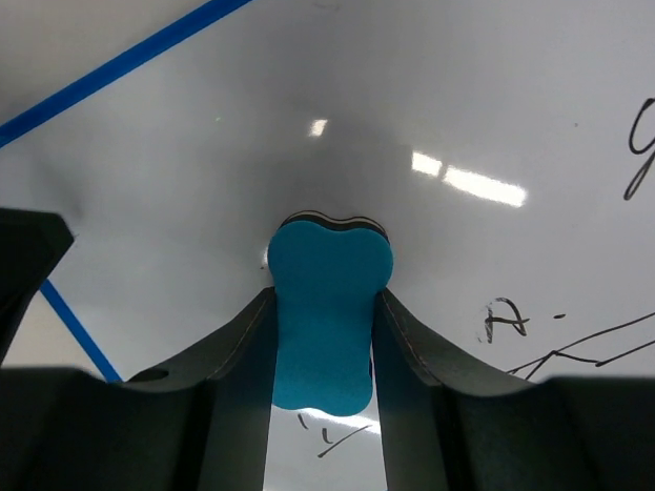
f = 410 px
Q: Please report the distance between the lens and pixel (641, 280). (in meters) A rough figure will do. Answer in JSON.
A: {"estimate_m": 0.15}
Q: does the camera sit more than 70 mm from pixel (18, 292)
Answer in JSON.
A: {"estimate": true}
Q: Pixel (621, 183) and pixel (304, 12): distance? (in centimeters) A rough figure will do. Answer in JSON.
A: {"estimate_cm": 12}
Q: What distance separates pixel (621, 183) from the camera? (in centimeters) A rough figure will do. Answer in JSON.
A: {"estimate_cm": 14}
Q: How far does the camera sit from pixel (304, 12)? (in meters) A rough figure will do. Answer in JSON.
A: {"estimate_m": 0.13}
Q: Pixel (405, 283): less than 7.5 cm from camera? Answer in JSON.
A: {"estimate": false}
